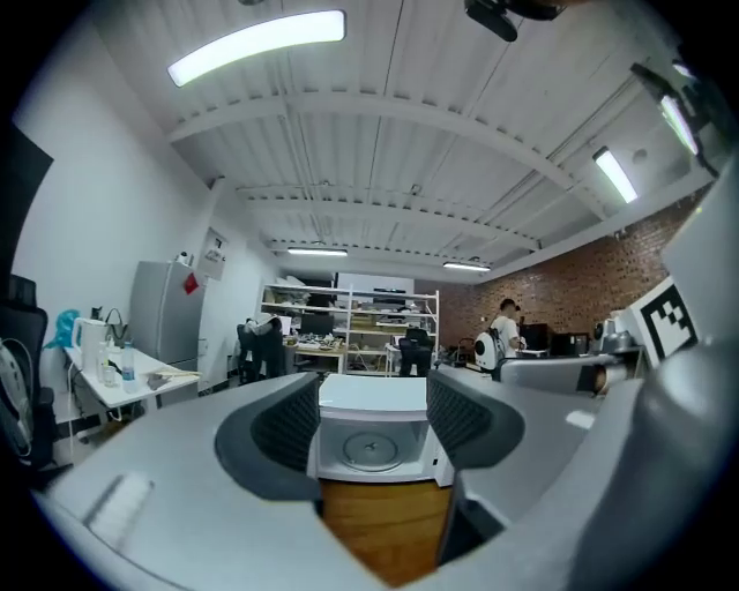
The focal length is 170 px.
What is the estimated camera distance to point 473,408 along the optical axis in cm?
5.2

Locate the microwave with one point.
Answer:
(372, 440)

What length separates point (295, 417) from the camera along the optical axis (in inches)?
2.39

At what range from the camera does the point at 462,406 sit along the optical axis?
0.192ft
